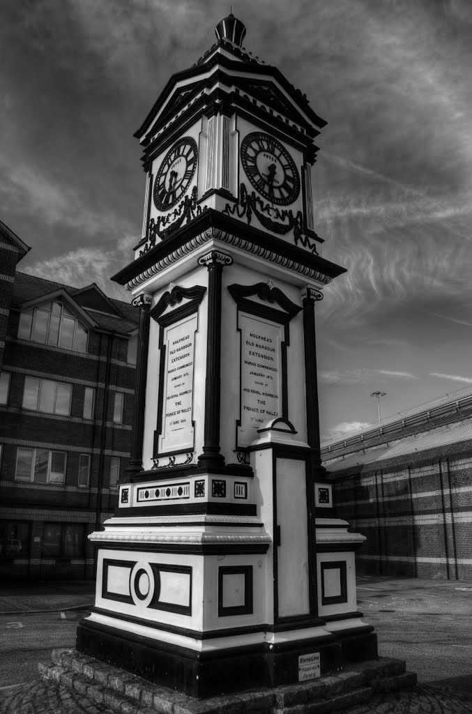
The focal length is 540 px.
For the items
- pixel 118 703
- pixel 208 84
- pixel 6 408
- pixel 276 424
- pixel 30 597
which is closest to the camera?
pixel 118 703

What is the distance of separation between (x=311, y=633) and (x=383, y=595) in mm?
16192

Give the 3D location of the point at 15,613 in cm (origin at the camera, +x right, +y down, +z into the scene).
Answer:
(-655, 762, 1612)

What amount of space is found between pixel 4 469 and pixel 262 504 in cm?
2280

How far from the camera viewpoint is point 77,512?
27.8 meters

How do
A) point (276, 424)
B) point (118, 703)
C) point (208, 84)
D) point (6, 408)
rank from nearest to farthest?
point (118, 703), point (276, 424), point (208, 84), point (6, 408)

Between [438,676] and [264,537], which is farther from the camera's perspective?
[438,676]

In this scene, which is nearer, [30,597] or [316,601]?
[316,601]

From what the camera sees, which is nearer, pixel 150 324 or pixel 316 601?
pixel 316 601

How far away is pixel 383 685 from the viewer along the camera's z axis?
6516 mm

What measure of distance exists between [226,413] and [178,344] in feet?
5.04

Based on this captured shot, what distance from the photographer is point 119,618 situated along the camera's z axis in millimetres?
7234

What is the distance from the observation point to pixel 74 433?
2856 cm

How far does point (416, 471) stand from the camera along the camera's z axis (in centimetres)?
2938

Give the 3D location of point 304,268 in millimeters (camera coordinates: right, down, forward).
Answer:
(1087, -1414, 8625)

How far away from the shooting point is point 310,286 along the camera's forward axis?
8.77 m

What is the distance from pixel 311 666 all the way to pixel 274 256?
548 cm

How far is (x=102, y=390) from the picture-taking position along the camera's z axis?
3003 centimetres

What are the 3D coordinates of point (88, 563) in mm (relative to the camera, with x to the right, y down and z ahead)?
(-7506, 10463, 27531)

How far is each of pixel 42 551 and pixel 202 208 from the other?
23.6 metres

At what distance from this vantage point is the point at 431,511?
28000 mm

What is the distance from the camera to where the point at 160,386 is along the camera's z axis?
8.34 metres

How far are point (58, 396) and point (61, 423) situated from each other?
4.76ft
